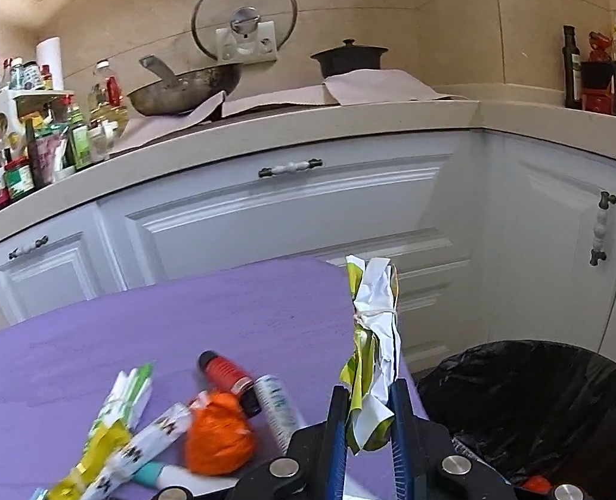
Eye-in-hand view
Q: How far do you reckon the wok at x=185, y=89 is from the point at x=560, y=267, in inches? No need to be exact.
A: 34
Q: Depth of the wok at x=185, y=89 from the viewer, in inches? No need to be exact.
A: 30
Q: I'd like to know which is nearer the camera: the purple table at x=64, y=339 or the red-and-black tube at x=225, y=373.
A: red-and-black tube
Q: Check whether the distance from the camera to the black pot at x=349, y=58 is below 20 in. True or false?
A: false
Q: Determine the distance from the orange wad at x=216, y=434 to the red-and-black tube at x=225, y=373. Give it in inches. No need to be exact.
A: 3
